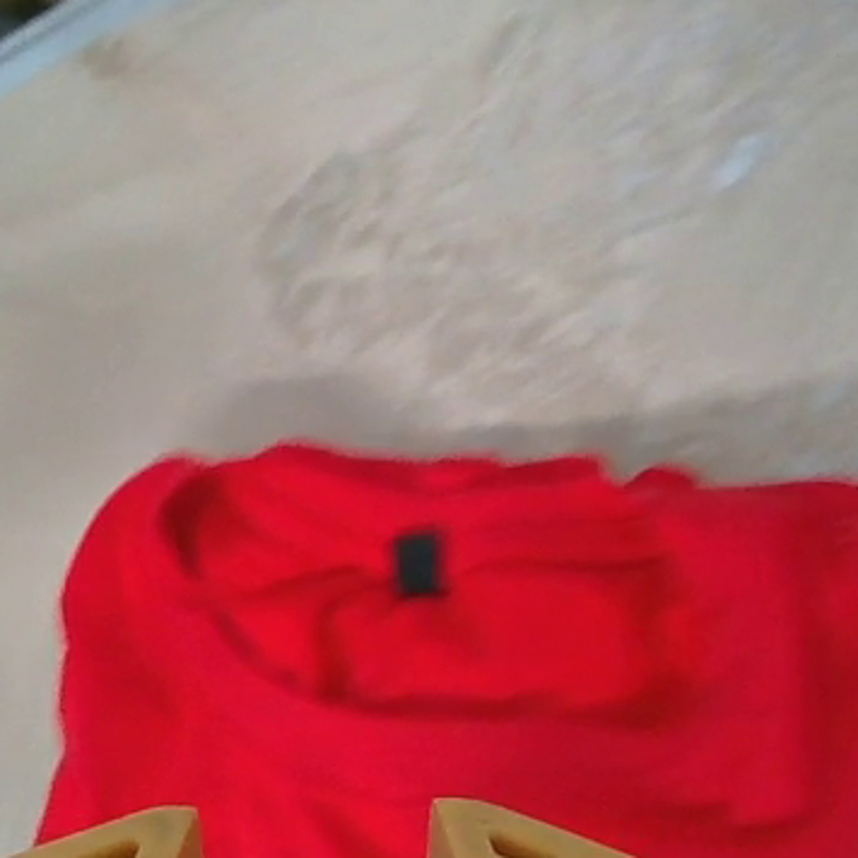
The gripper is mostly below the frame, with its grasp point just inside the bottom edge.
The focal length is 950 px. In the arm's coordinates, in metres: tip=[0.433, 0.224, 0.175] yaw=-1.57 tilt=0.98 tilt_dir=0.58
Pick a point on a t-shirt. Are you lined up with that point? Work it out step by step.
T-shirt: pixel (726, 680)
Going straight down, the gripper lands at: (697, 826)
Gap right in the image ≈ 0.007 m
Gap up in the image ≈ 0.027 m
Image right, in the arm's axes = (cos(yaw), sin(yaw)) = (cos(-1.57), sin(-1.57)) = (0.001, -1.000)
Image up, in the arm's axes = (-sin(yaw), cos(yaw)) = (1.000, 0.001)
Move = gap right * image right + gap up * image up = 0.007 * (0.001, -1.000) + 0.027 * (1.000, 0.001) = (0.027, -0.007) m
New position = tip + move = (0.433, 0.224) + (0.027, -0.007) = (0.460, 0.217) m
Length of the move = sqrt(0.027^2 + (-0.007)^2) = 0.028 m
Lined up (within 0.02 m)? 0.028 >= 0.02, so no
